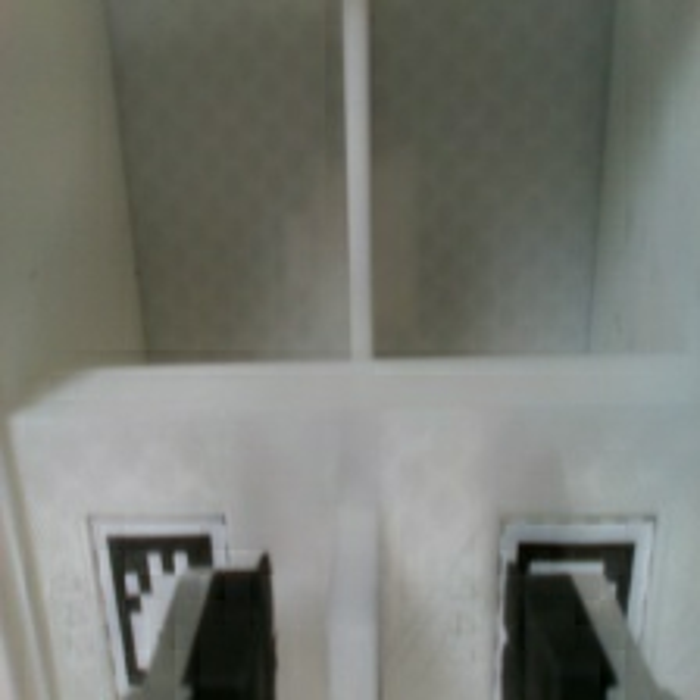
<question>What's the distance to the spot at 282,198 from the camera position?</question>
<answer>I'd estimate 13.2 cm.</answer>
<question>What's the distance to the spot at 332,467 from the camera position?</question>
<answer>I'd estimate 8.6 cm.</answer>
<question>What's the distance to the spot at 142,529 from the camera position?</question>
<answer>I'd estimate 8.7 cm.</answer>
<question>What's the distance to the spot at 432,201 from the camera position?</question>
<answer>I'd estimate 13.0 cm.</answer>
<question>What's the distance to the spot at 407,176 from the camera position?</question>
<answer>I'd estimate 12.9 cm.</answer>
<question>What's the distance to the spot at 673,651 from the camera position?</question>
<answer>I'd estimate 9.2 cm.</answer>
